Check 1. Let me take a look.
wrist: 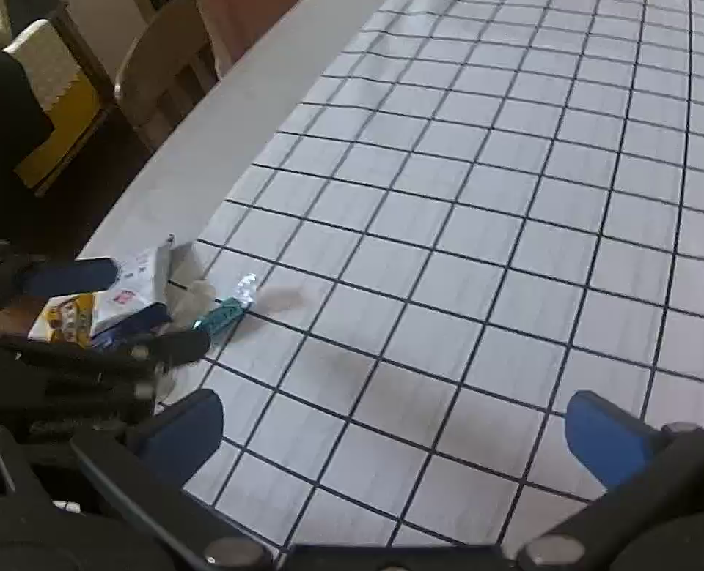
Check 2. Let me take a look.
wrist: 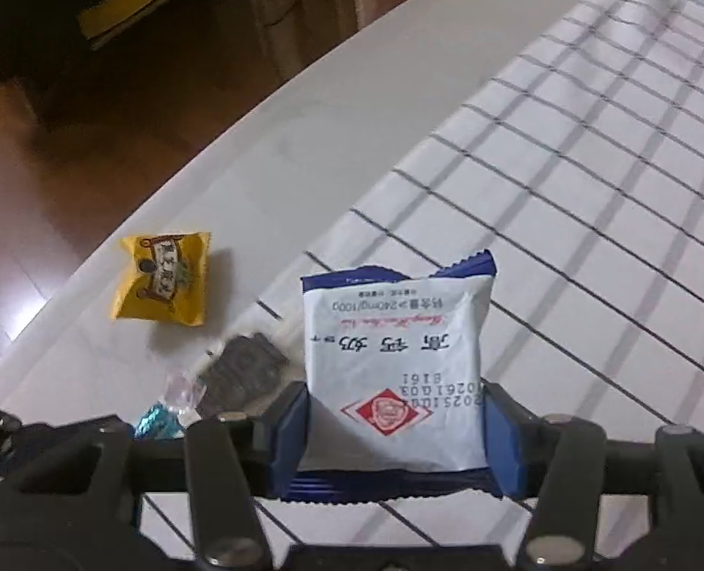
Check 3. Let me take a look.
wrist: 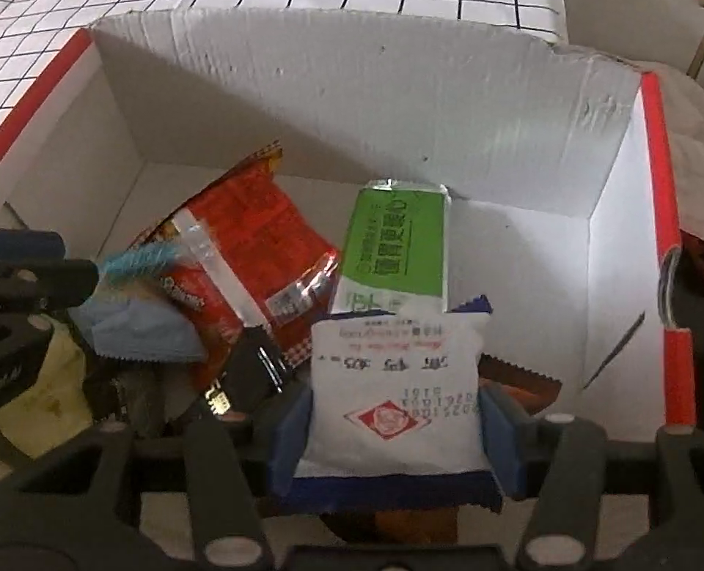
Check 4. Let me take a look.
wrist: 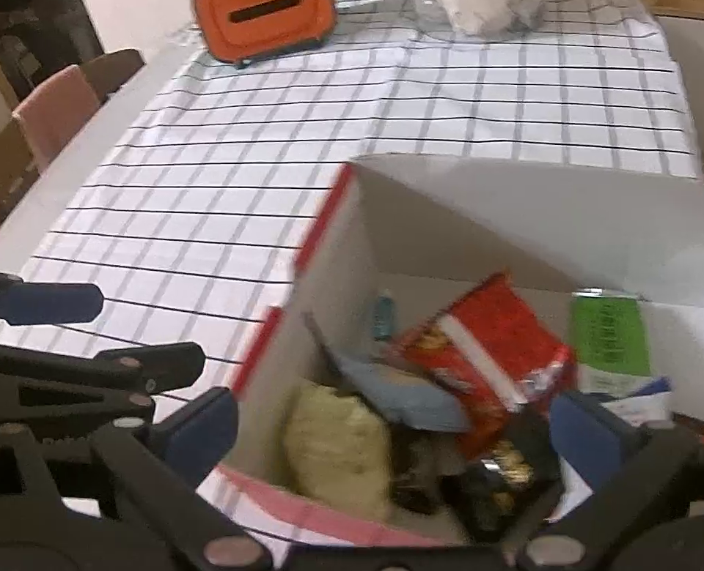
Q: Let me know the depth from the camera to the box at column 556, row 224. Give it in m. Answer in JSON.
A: {"value_m": 0.326}
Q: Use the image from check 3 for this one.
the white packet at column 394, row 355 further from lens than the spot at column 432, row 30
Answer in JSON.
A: {"value": false}
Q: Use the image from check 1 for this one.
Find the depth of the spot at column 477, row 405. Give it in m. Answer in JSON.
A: {"value_m": 0.267}
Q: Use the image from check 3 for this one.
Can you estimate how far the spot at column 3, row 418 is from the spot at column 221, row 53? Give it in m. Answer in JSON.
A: {"value_m": 0.195}
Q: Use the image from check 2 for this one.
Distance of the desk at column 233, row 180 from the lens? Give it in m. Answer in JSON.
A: {"value_m": 0.341}
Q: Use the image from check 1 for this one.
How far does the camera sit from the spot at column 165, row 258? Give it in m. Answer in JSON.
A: {"value_m": 0.373}
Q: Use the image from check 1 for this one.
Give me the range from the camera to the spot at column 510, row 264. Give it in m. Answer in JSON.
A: {"value_m": 0.307}
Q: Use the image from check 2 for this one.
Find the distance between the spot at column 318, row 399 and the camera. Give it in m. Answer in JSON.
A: {"value_m": 0.137}
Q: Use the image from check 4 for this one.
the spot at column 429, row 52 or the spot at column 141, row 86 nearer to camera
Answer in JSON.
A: {"value": "spot at column 429, row 52"}
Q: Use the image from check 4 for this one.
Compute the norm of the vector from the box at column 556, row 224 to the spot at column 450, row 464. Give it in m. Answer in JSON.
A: {"value_m": 0.162}
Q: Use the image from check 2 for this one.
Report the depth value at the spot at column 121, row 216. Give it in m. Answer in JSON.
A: {"value_m": 1.342}
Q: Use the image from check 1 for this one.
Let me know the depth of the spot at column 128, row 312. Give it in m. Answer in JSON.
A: {"value_m": 0.338}
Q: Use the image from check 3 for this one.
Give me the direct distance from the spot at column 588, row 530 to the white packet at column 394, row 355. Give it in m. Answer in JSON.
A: {"value_m": 0.083}
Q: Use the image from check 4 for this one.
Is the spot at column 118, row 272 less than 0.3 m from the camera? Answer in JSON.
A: {"value": false}
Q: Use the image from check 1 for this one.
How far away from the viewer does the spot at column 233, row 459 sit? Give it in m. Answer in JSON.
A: {"value_m": 0.285}
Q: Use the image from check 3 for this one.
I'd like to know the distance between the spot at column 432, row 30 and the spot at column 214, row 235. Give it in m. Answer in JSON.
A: {"value_m": 0.134}
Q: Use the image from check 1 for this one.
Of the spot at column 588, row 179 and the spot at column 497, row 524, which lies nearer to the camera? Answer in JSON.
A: {"value": "spot at column 497, row 524"}
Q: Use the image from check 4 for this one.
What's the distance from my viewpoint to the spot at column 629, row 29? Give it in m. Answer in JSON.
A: {"value_m": 0.595}
